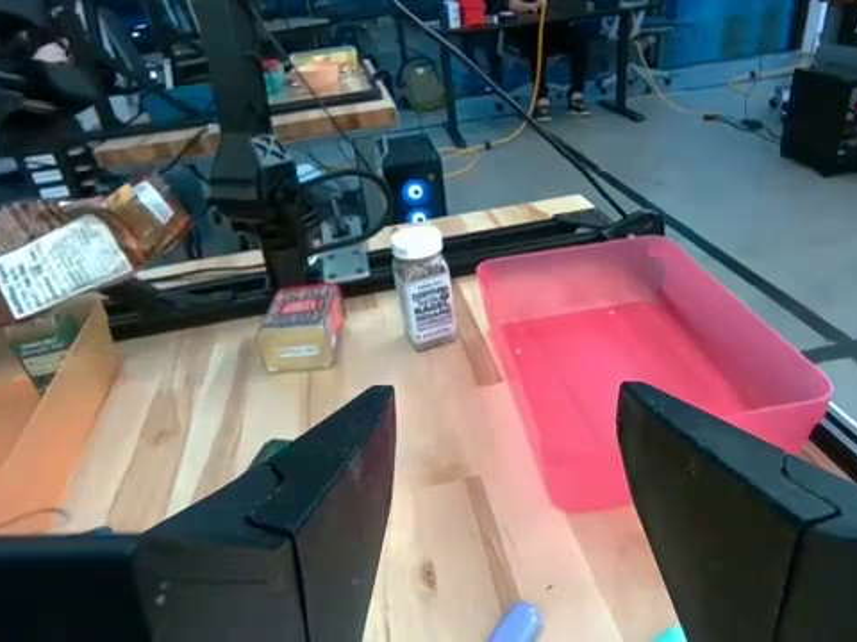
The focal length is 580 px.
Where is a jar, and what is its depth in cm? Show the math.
Pixel: (424, 286)
Opposite edges: (412, 227), (436, 345)
Apparent span = sqrt((436 - 412)^2 + (345 - 227)^2) = 120 px
True span ≈ 11.5 cm
Depth = focal length * true span / apparent span = 580 * 11.5 / 120 = 55.6 cm
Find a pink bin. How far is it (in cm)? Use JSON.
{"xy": [611, 312], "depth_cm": 60.2}
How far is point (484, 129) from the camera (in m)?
4.074
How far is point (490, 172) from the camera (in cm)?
328.2
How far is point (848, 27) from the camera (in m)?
3.076
